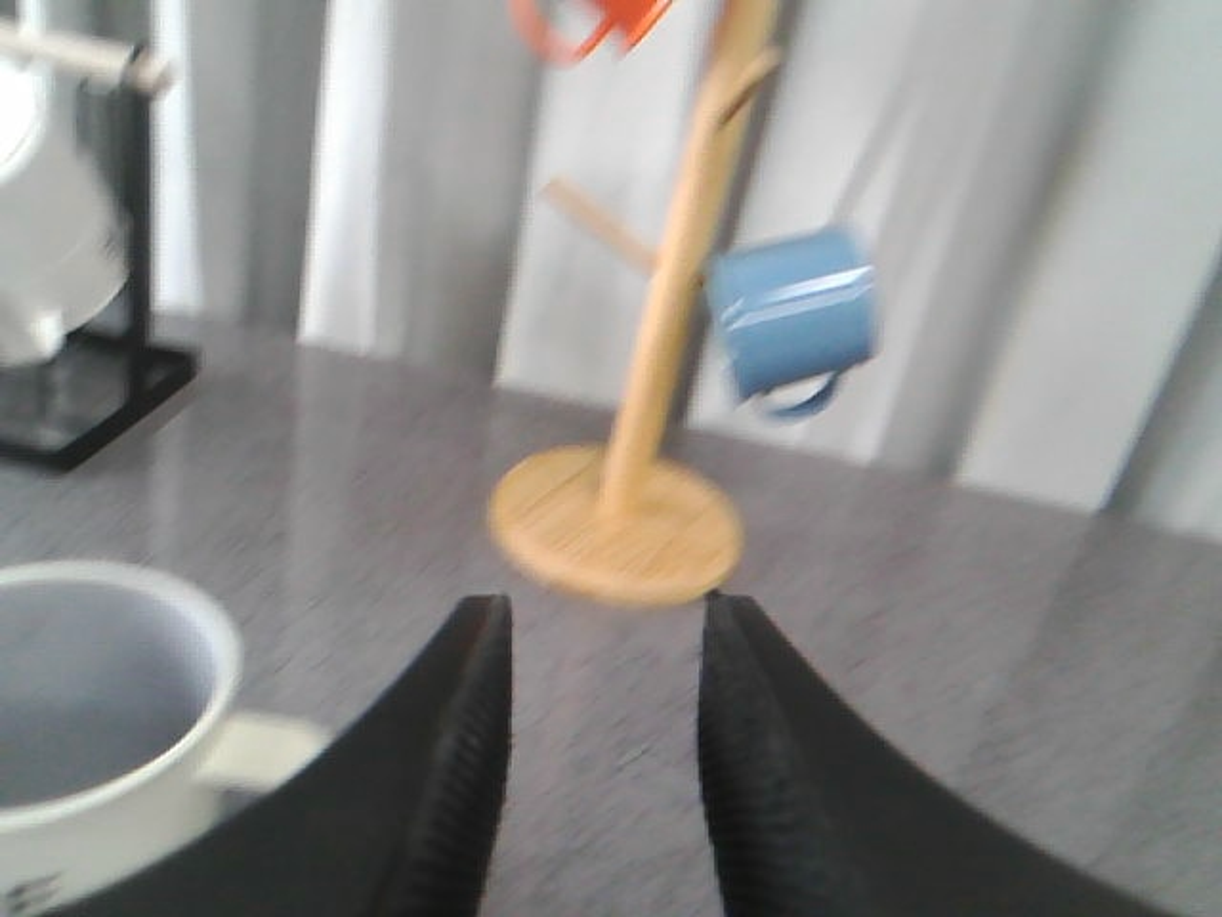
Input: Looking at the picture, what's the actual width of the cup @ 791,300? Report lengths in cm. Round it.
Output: 7
